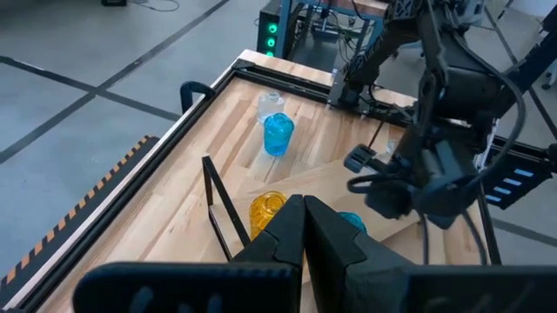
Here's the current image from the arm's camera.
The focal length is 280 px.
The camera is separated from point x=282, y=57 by 225 centimetres.
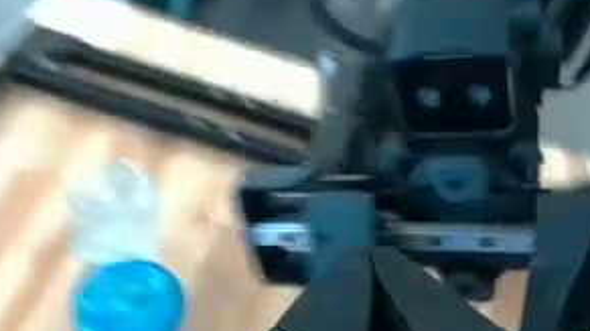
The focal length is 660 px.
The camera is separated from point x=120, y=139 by 64 centimetres.
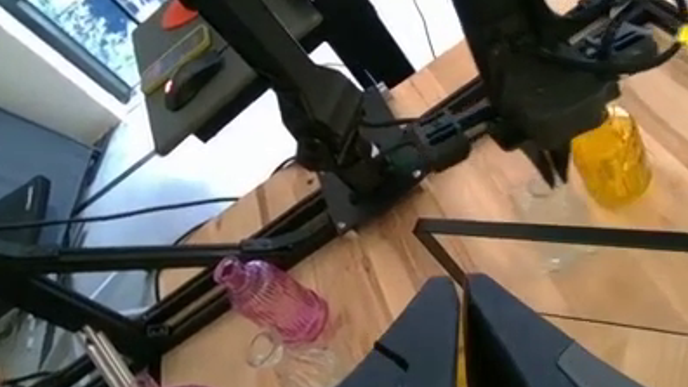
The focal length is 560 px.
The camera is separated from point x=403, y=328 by 8 centimetres.
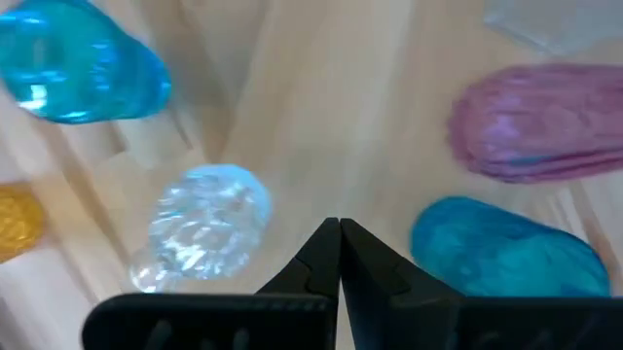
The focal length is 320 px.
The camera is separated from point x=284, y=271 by 7 centimetres.
